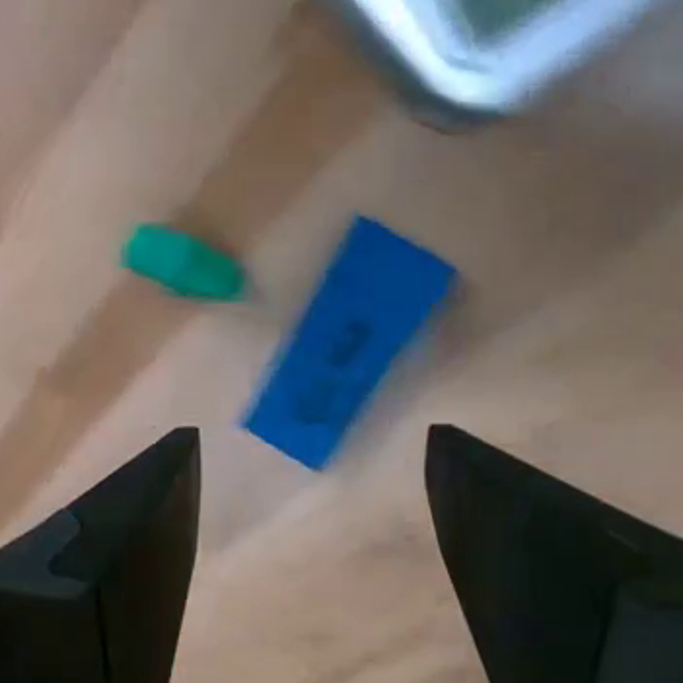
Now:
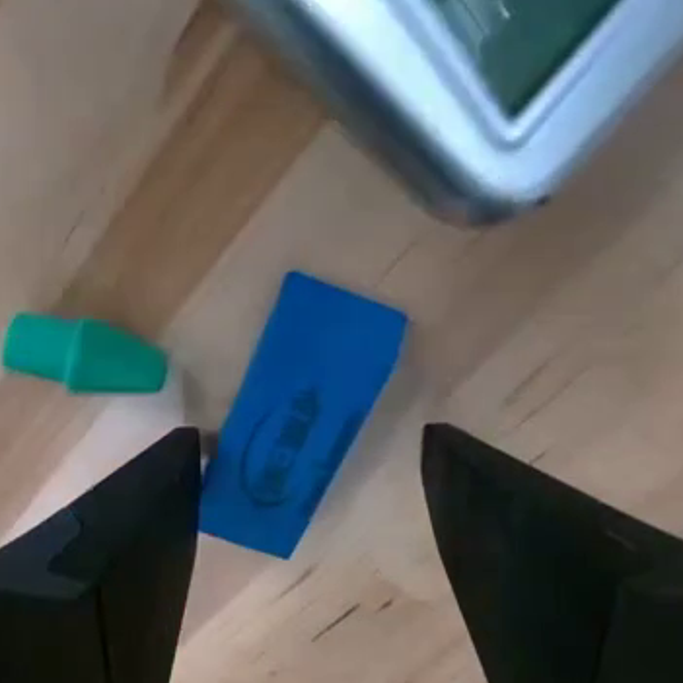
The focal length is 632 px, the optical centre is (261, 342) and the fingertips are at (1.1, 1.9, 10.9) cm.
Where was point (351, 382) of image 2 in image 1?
[398, 316]
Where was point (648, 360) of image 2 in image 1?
out of view
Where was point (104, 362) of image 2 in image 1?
[198, 274]
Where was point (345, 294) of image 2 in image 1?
[402, 242]
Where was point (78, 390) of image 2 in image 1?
[177, 293]
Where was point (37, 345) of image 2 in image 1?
[150, 255]
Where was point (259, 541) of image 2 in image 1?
[299, 452]
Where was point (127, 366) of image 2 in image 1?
[215, 279]
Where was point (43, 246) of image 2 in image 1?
[164, 172]
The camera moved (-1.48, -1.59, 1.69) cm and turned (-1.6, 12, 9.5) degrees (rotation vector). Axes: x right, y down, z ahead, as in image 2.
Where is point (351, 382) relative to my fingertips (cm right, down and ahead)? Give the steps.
In image 1: (398, 316)
Lens distortion: small
Without the rotation = (398, 316) rotated by (1.6, -12, -9.5) degrees = (257, 288)
Disparity in x = 257 - 351 = -94 px
Pixels from centre = 257 - 261 = -4 px
Depth = (focal length * move right - pixels from centre * move ahead) / disparity = (632 * (-1.48) - (-4) * 1.69) / (-94) = (-935.36 - (-6.76)) / (-94) = -928.6 / (-94) = 9.9 cm
Right of the camera = (x - centre x) * depth / focal length = (351 - 261) * 9.9 / 632 = 1.4 cm
Down from the camera = (y - centre y) * depth / focal length = (382 - 342) * 9.9 / 632 = 0.6 cm
From the fingertips = (right, down, depth) - fingertips = (1.4, 0.6, 9.9) - (1.1, 1.9, 10.9) = (0.3, -1.3, -1.0) cm
Between the fingers? maybe
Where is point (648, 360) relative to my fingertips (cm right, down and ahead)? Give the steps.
In image 1: out of view, so can't triangulate
Depth by eye ≈ 9.8 cm
Right of the camera = (x - centre x) * depth / focal length = (648 - 261) * 9.8 / 632 = 6.0 cm
Down from the camera = (y - centre y) * depth / focal length = (360 - 342) * 9.8 / 632 = 0.3 cm
From the fingertips = (right, down, depth) - fingertips = (6.0, 0.3, 9.8) - (1.1, 1.9, 10.9) = (4.9, -1.6, -1.1) cm
Between the fingers? no
